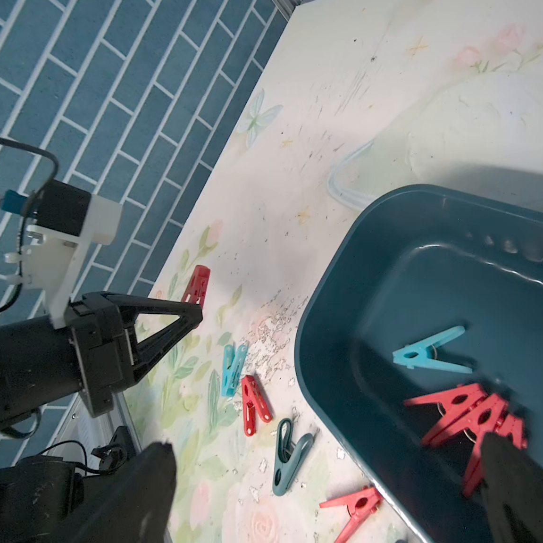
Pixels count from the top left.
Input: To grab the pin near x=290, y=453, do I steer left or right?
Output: left
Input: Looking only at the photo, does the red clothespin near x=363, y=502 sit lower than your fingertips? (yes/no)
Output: Yes.
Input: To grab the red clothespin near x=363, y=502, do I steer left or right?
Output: right
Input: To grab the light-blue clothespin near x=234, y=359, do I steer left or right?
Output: left
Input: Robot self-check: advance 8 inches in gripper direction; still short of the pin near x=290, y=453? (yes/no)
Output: No.
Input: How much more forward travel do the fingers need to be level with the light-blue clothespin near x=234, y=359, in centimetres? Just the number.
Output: 22.7
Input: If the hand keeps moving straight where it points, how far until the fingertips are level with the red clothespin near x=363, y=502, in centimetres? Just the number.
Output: 7.8
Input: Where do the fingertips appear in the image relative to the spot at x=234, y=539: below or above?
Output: Above.
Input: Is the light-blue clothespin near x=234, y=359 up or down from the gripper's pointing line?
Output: down
